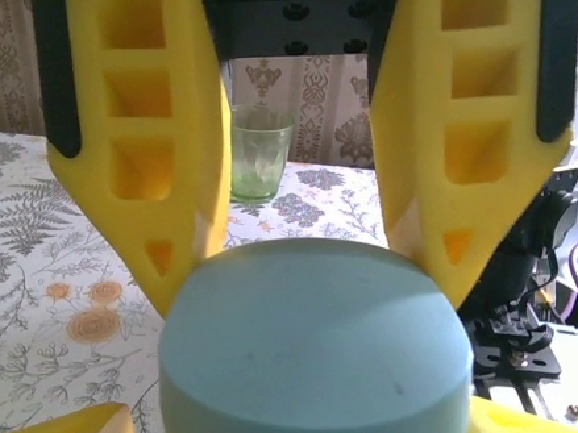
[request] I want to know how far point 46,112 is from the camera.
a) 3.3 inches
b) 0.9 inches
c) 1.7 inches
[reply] a
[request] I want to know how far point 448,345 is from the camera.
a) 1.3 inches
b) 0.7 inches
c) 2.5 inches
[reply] c
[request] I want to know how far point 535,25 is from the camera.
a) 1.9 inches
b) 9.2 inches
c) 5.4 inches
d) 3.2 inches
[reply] d
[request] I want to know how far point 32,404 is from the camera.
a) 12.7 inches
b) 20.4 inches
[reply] a
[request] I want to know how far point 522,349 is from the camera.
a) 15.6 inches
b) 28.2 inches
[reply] a
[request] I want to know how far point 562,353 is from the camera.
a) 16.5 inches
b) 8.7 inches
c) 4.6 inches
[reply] a
